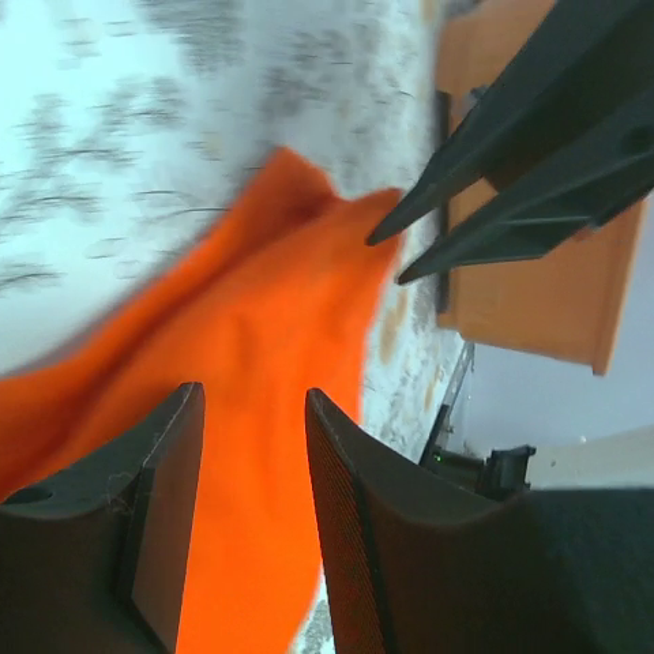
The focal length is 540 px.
Input: What's the distance from the claw tips to the orange cloth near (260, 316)?
a) 2 cm
b) 5 cm
c) 3 cm
Output: b) 5 cm
